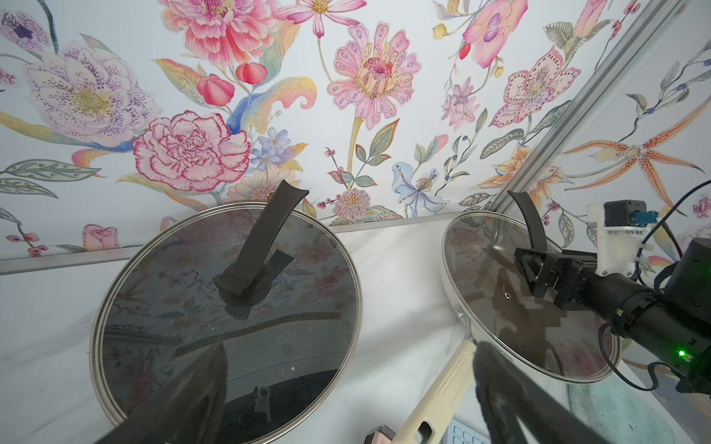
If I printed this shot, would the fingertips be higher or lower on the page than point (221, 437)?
higher
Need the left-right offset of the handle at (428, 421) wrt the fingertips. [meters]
0.074 to the right
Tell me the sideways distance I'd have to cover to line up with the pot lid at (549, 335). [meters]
0.304 to the right
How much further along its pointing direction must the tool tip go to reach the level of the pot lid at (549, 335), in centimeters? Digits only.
20.2
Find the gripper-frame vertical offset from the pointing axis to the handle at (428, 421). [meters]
0.188 down
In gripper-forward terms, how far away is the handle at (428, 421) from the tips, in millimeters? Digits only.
69
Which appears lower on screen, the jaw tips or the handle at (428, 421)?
the handle at (428, 421)
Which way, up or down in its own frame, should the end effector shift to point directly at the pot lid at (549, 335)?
down
